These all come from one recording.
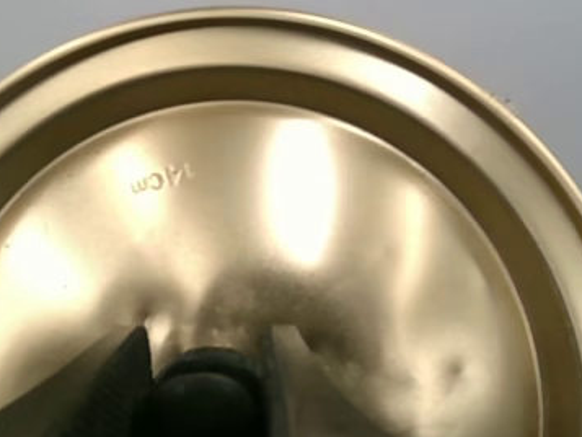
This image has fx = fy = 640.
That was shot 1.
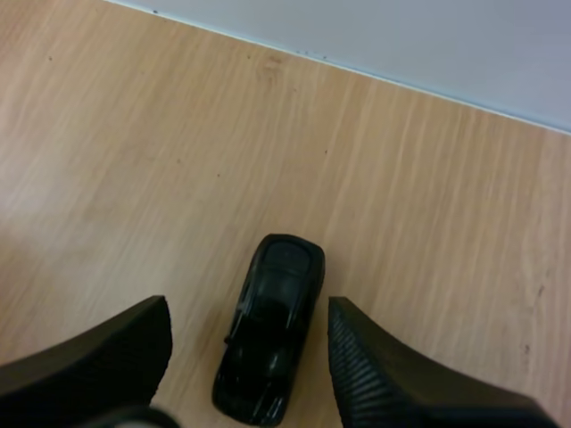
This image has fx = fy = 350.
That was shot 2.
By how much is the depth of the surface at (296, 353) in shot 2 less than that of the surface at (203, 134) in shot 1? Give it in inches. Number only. 1.2
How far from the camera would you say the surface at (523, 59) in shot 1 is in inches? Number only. 17.5
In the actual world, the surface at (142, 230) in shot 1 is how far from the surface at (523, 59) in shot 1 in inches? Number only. 14.7
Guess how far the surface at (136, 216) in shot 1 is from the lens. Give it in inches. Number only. 5.9
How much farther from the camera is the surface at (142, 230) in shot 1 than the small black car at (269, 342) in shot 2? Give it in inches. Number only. 1.3
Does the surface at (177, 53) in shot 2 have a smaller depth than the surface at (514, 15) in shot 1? Yes
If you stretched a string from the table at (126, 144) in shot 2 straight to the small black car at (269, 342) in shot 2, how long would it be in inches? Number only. 4.5
